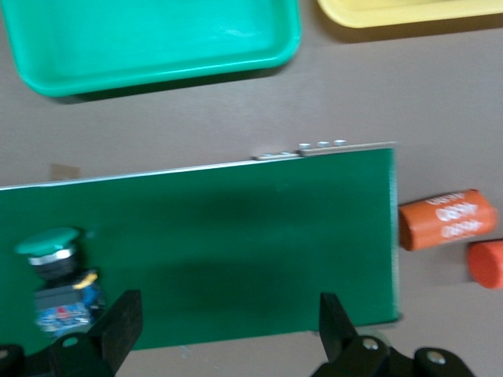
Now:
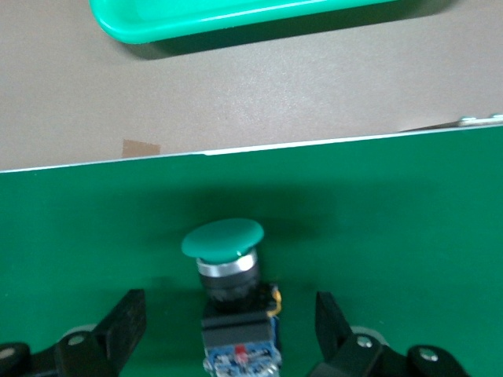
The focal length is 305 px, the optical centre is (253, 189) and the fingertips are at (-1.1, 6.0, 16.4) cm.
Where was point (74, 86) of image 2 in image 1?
[8, 123]
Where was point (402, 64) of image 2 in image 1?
[251, 109]
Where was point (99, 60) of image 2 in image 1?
[29, 104]
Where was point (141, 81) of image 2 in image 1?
[62, 120]
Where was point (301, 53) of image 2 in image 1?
[182, 101]
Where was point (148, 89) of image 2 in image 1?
[67, 126]
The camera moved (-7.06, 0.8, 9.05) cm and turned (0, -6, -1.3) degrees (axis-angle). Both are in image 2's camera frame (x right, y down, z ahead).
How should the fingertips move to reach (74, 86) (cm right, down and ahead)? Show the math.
Same point in image 1: (8, 123)
Lens distortion: small
Without the rotation = (8, 123) rotated by (0, 6, 1.3) degrees = (58, 123)
Parallax in y = 123 − 86 = 37 px
Pixels from centre = 123 − 189 = -66 px
Depth = (focal length × move down − pixels from centre × move ahead) ÷ parallax = (305 × 0.8 − (-66) × 9.05) ÷ 37 = (244 − (-597.3)) ÷ 37 = 841.3 ÷ 37 = 22.7 cm
Right of the camera ≈ -13.5 cm
Down from the camera ≈ -7.8 cm
From the fingertips = (right, down, depth) − fingertips = (-13.5, -7.8, 22.7) − (-1.1, 6.0, 16.4) = (-12.4, -13.8, 6.3) cm
Would closing now pinch that exact spot? no
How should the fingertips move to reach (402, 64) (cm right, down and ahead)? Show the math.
Same point in image 1: (251, 109)
Lens distortion: small
Without the rotation = (251, 109) rotated by (0, 6, 1.3) degrees = (285, 109)
Parallax in x = 285 − 402 = -117 px
Pixels from centre = 285 − 253 = 32 px
Depth = (focal length × move right − pixels from centre × move ahead) ÷ parallax = (305 × (-7.06) − 32 × 9.05) ÷ (-117) = (-2153.3 − 289.6) ÷ (-117) = -2442.9 ÷ (-117) = 20.9 cm
Right of the camera ≈ 10.3 cm
Down from the camera ≈ -8.7 cm
From the fingertips = (right, down, depth) − fingertips = (10.3, -8.7, 20.9) − (-1.1, 6.0, 16.4) = (11.4, -14.7, 4.5) cm
Would closing now pinch that exact spot? no
